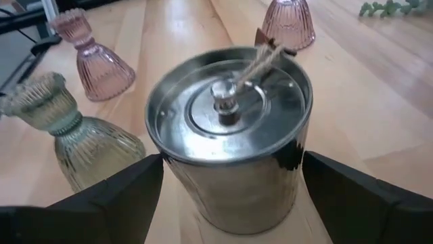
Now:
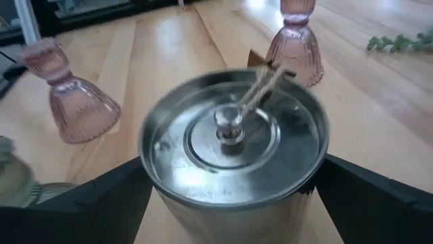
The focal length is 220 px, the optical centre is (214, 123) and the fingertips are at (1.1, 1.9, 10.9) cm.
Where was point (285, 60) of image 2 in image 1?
[280, 28]
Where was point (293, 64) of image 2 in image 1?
[287, 31]
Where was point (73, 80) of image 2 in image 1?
[95, 46]
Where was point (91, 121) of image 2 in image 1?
[112, 82]
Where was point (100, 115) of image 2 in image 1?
[119, 77]
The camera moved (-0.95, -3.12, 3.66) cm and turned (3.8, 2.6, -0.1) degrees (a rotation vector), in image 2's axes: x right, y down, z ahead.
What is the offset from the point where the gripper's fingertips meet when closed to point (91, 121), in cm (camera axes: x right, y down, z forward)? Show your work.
In image 1: (112, 82)
Lens distortion: small
Without the rotation = (112, 82) rotated by (-3.8, -2.6, 0.1) degrees = (101, 96)
Shift in y = 96 − 121 = -25 px
Pixels from centre = 96 − 123 = -27 px
Depth = (focal length × move down − pixels from centre × move ahead) ÷ shift = (220 × (-3.12) − (-27) × 3.66) ÷ (-25) = (-686.4 − (-98.82)) ÷ (-25) = -587.58 ÷ (-25) = 23.5 cm
Right of the camera ≈ -13.3 cm
Down from the camera ≈ -0.2 cm
From the fingertips = (right, down, depth) − fingertips = (-13.3, -0.2, 23.5) − (1.1, 1.9, 10.9) = (-14.4, -2.1, 12.6) cm
Between the fingers? no
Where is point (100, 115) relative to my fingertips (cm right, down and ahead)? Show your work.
In image 1: (119, 77)
Lens distortion: small
Without the rotation = (119, 77) rotated by (-3.8, -2.6, 0.1) degrees = (108, 91)
Shift in y = 91 − 115 = -24 px
Pixels from centre = 91 − 123 = -32 px
Depth = (focal length × move down − pixels from centre × move ahead) ÷ shift = (220 × (-3.12) − (-32) × 3.66) ÷ (-24) = (-686.4 − (-117.12)) ÷ (-24) = -569.28 ÷ (-24) = 23.7 cm
Right of the camera = (x − centre x) × depth ÷ focal length = (100 − 214) × 23.7 ÷ 220 = -12.3 cm
Down from the camera = (y − centre y) × depth ÷ focal length = (115 − 123) × 23.7 ÷ 220 = -0.9 cm
From the fingertips = (right, down, depth) − fingertips = (-12.3, -0.9, 23.7) − (1.1, 1.9, 10.9) = (-13.4, -2.8, 12.8) cm
Between the fingers? no
